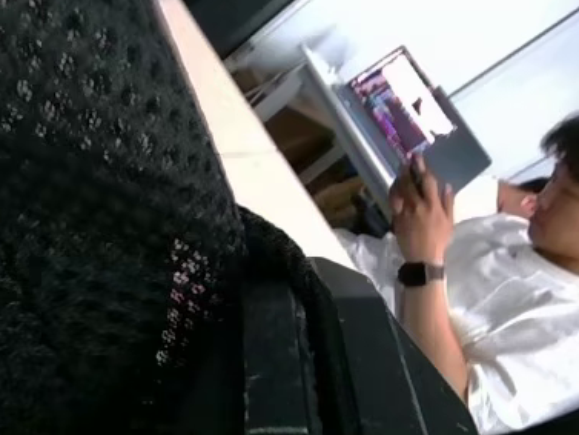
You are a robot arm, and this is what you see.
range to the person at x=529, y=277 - 97 centimeters
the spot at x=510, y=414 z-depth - 89 centimeters
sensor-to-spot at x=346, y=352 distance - 7 centimeters
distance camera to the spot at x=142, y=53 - 7 centimeters
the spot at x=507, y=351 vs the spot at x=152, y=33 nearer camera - The spot at x=152, y=33
